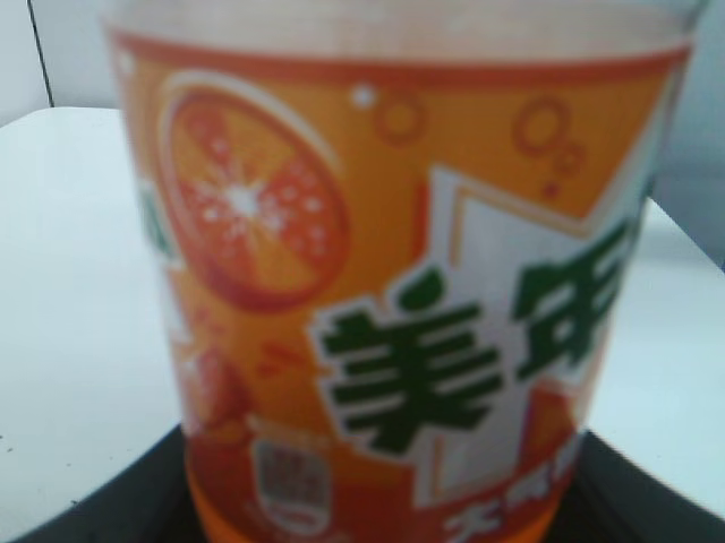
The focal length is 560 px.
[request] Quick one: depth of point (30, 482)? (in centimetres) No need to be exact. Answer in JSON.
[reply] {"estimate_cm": 18}
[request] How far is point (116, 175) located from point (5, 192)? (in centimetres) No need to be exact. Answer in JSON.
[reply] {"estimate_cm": 7}
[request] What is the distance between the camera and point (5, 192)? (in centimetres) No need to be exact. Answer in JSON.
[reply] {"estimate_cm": 39}
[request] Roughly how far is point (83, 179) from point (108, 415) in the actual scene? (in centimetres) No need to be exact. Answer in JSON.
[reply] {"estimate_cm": 26}
